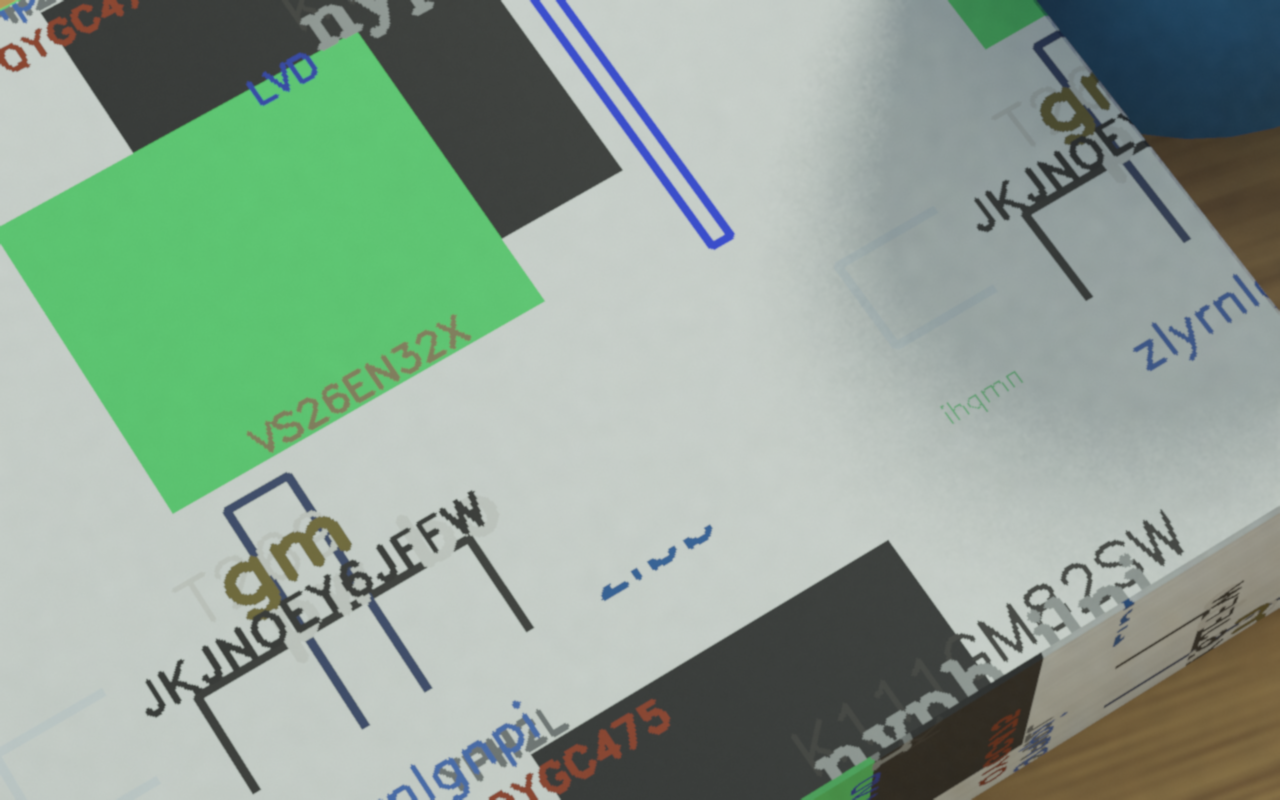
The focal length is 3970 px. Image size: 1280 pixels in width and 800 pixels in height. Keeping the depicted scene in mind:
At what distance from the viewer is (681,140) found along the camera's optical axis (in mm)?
637

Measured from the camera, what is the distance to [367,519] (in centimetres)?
61.0

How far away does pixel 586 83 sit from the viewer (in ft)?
2.104

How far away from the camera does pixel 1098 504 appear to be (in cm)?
61.0

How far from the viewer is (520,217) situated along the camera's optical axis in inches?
24.85

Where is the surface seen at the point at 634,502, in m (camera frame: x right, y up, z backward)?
(-0.001, -0.016, -0.611)

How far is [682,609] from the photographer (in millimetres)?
603

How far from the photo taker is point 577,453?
0.614 m

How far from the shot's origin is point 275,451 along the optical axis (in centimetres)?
61.4

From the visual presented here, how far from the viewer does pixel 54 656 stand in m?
0.601

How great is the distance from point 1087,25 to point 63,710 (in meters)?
0.210

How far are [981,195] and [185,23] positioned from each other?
13.2 cm

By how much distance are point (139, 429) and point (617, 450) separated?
0.074 metres

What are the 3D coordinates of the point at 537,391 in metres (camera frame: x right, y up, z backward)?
(-0.016, 0.001, -0.619)

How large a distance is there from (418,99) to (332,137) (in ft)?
0.050

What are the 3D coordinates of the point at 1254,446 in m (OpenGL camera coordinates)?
(0.095, -0.007, -0.614)

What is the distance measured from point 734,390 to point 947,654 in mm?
54

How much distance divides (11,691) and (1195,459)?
0.605 feet
